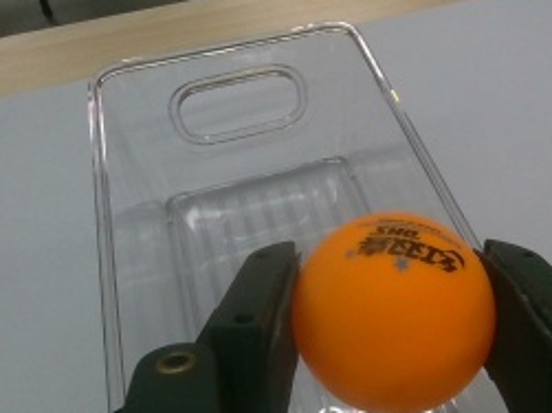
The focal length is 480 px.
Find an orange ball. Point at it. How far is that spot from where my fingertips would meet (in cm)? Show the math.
Where the fingertips would meet: at (384, 282), depth ≈ 11.4 cm
Orange ball: at (392, 304), depth ≈ 7.6 cm
Forward = object depth - fingertip depth = 7.6 - 11.4 = -3.8 cm
Right of the fingertips ≈ -0.2 cm
Down from the fingertips ≈ 0.1 cm
Distance = √(forward² + right² + down²) = √((-3.8)² + (-0.2)² + 0.1²) = 3.8 cm
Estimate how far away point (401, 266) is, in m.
0.08
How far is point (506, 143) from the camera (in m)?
0.25
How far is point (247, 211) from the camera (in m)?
0.23
